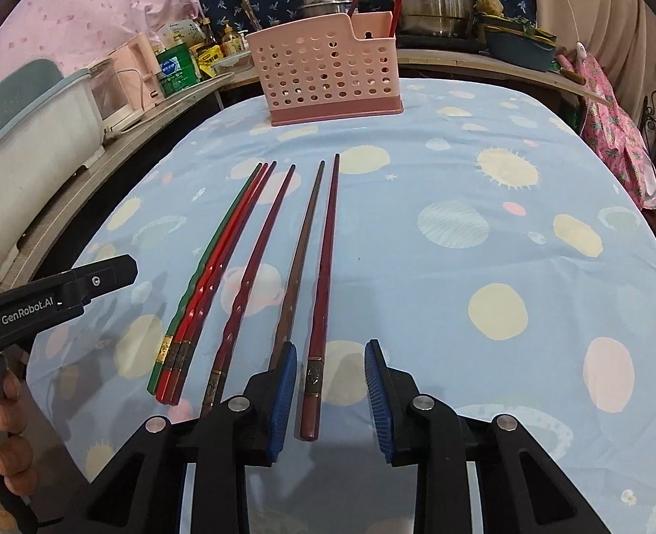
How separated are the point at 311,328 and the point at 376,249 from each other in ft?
0.210

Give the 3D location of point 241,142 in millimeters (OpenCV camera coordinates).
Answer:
(-117, -170, 342)

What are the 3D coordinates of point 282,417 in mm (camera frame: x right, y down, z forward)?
(-15, 48, 81)

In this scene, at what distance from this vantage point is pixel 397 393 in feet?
0.268

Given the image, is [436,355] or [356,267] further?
[356,267]

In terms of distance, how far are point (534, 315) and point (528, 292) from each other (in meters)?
0.015

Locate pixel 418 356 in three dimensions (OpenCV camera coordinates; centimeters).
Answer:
(4.3, 4.2, 12.5)

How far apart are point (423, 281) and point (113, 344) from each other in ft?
0.746

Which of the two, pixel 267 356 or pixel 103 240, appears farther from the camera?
pixel 103 240

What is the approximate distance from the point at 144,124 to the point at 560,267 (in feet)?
2.114

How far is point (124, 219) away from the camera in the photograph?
0.295 metres

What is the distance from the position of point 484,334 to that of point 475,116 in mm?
303

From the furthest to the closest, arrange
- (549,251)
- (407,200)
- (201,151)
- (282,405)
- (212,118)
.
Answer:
(212,118) → (201,151) → (407,200) → (549,251) → (282,405)

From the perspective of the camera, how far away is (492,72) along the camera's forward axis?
48.3cm

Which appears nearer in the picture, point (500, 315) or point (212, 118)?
point (500, 315)

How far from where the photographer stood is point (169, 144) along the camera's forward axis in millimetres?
484

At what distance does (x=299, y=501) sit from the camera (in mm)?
90

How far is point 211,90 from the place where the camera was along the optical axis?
0.523 meters

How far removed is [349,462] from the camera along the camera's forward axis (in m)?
0.099

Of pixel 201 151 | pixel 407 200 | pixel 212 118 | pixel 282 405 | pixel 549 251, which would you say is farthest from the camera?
pixel 212 118

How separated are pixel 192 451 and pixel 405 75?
0.775 meters

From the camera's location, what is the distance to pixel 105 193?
346mm

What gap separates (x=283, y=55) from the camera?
277mm
